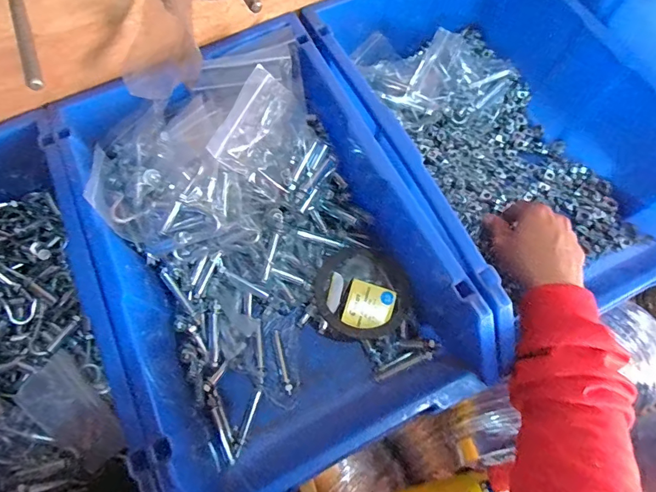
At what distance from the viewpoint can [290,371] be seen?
506 millimetres

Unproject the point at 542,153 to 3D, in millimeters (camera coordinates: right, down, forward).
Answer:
(296, -130, 593)

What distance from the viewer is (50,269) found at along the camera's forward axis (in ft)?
1.61

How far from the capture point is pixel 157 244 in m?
0.44

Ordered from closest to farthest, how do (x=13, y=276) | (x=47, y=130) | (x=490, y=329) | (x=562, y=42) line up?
(x=490, y=329), (x=47, y=130), (x=13, y=276), (x=562, y=42)

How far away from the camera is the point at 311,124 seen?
1.662ft

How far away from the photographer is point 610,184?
551mm

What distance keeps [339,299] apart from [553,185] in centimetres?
33.4

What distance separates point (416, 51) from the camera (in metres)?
0.61

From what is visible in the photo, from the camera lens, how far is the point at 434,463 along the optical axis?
2.173 feet

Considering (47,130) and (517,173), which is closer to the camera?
(47,130)

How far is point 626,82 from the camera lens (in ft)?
1.63

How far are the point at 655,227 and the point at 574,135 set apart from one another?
148mm

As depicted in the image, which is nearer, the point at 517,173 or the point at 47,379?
the point at 47,379

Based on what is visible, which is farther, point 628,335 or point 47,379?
point 628,335

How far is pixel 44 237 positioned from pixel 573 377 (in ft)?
1.90

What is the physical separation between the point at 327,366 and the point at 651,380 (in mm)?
413

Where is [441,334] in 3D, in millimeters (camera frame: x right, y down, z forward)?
(124, 95, 484)

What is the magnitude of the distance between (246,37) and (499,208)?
372 millimetres

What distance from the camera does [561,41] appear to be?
0.54 metres

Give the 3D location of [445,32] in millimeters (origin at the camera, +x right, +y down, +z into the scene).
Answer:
(154, -284, 546)

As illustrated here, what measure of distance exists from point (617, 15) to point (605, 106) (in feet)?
0.34

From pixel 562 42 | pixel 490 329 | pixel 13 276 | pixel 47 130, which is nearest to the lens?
pixel 490 329
